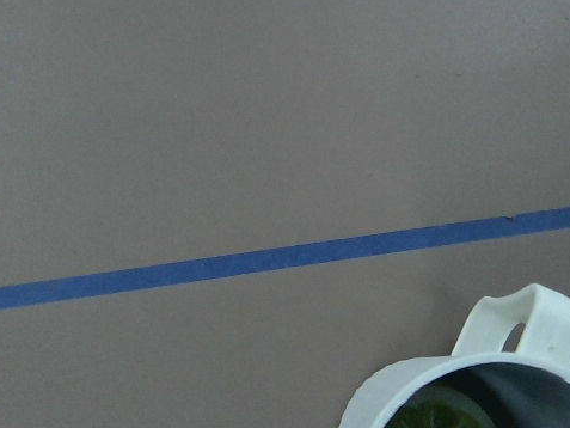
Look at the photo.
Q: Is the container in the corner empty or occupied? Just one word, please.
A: Occupied
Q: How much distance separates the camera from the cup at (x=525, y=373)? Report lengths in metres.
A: 0.200 m
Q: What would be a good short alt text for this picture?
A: A white cup with a handle sits on a plain grey-brown surface below a blue stripe.
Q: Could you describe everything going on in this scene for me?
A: A plain grey-brown surface fills most of the view, with a blue stripe running across it at a slight slant. In the bottom right corner is part of a white cup with an angular handle, and something dark green is visible inside it. The rest of the surface is bare.
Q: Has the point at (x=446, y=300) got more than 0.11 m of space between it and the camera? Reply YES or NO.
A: YES
